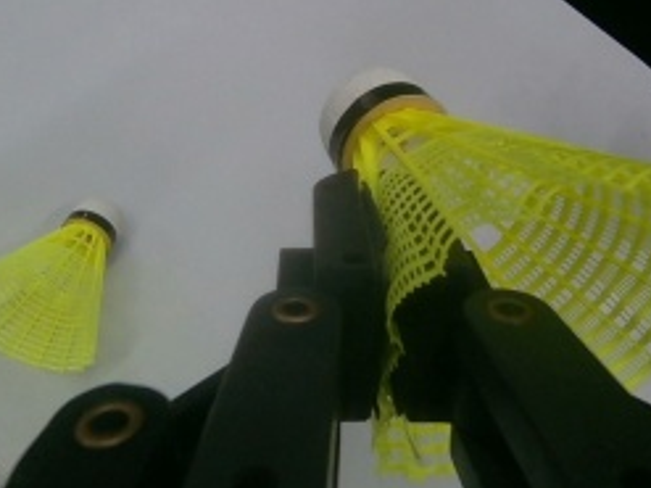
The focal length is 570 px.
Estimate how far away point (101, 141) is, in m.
0.326
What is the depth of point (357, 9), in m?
0.442
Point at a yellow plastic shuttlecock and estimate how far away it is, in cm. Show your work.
Position in the image: (27, 296)
Edge pixels: (27, 246), (94, 354)
Size in pixels = √((94 - 27)² + (354 - 246)²) = 127 px
Real size ≈ 5.7 cm
Depth = focal length · real size / size in pixels = 570 · 5.7 / 127 = 25.6 cm
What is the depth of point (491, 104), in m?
0.435
